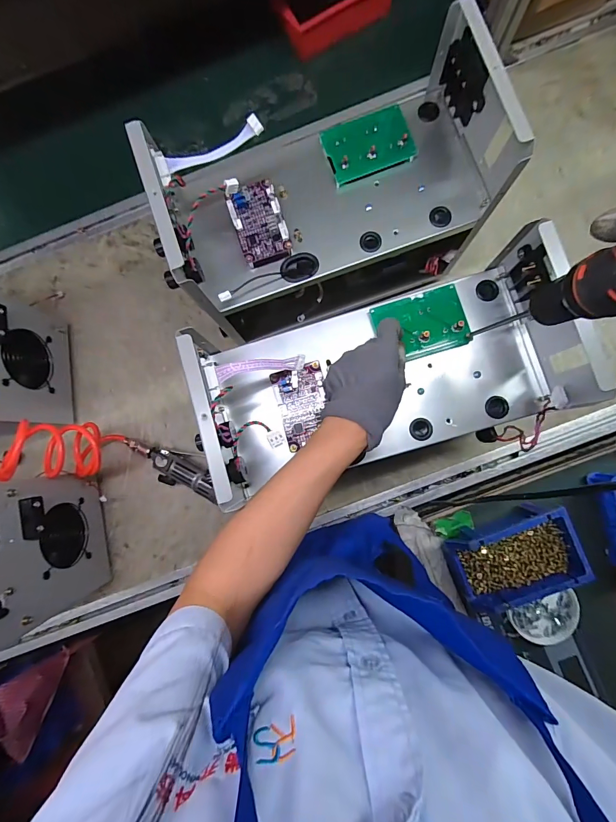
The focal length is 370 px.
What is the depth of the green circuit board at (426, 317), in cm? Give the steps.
Endpoints: (373, 329), (460, 302)
Physical span ≈ 10.7 cm
Span in the image = √((460 − 373)² + (329 − 302)²) = 91 px
Depth = focal length × physical span ÷ span in the image = 370 × 10.7 ÷ 91 = 43.5 cm
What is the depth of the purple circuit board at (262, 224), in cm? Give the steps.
Endpoints: (229, 181), (259, 267)
Physical span ≈ 11.1 cm
Span in the image = √((259 − 229)² + (267 − 181)²) = 91 px
Depth = focal length × physical span ÷ span in the image = 370 × 11.1 ÷ 91 = 45.1 cm
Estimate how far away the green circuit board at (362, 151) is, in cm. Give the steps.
Endpoints: (327, 160), (409, 129)
Physical span ≈ 10.8 cm
Span in the image = √((409 − 327)² + (160 − 129)²) = 88 px
Depth = focal length × physical span ÷ span in the image = 370 × 10.8 ÷ 88 = 45.4 cm
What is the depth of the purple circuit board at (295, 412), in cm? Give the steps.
Endpoints: (281, 370), (301, 447)
Physical span ≈ 9.0 cm
Span in the image = √((301 − 281)² + (447 − 370)²) = 80 px
Depth = focal length × physical span ÷ span in the image = 370 × 9.0 ÷ 80 = 41.6 cm
